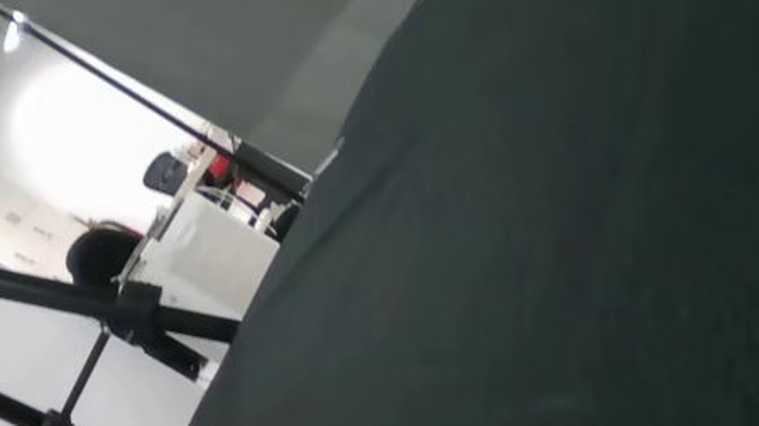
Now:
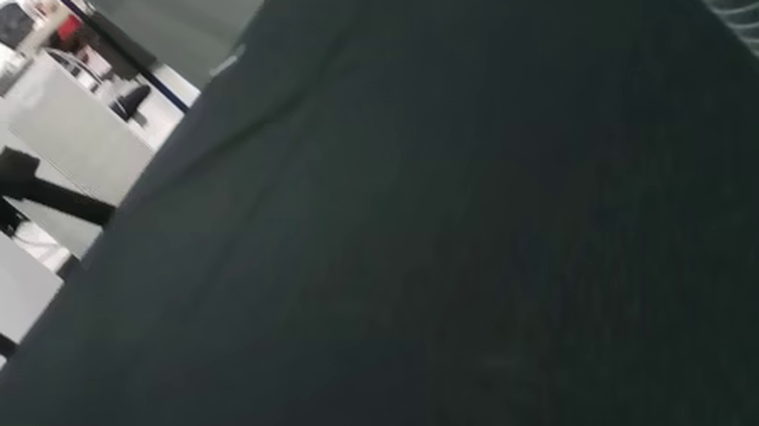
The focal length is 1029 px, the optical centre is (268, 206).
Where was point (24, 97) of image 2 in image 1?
[179, 237]
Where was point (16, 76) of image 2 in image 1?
[169, 219]
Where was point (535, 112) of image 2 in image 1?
[588, 129]
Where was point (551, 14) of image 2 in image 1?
[601, 27]
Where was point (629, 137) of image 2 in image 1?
[676, 130]
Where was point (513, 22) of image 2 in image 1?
[567, 46]
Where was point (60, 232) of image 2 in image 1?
hidden
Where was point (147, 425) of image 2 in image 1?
out of view
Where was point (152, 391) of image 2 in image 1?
out of view
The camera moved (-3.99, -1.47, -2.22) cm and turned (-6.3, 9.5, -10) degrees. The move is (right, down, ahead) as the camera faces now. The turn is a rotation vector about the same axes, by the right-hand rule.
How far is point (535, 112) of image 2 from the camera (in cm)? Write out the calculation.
In image 1: (588, 129)
Lens distortion: small
Without the rotation = (588, 129) rotated by (6.3, -9.5, 10) degrees = (430, 60)
Parallax in x = 430 - 535 = -105 px
Pixels from centre = 430 - 268 = 162 px
Depth = (focal length × move right - pixels from centre × move ahead) / parallax = (1029 × (-3.99) - 162 × (-2.22)) / (-105) = (-4105.71 - (-359.64)) / (-105) = -3746.07 / (-105) = 35.7 cm
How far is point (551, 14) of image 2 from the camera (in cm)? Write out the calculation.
In image 1: (601, 27)
Lens distortion: small
Without the rotation = (601, 27) rotated by (6.3, -9.5, 10) degrees = (461, -37)
Parallax in x = 461 - 551 = -90 px
Pixels from centre = 461 - 268 = 193 px
Depth = (focal length × move right - pixels from centre × move ahead) / parallax = (1029 × (-3.99) - 193 × (-2.22)) / (-90) = (-4105.71 - (-428.46)) / (-90) = -3677.25 / (-90) = 40.9 cm
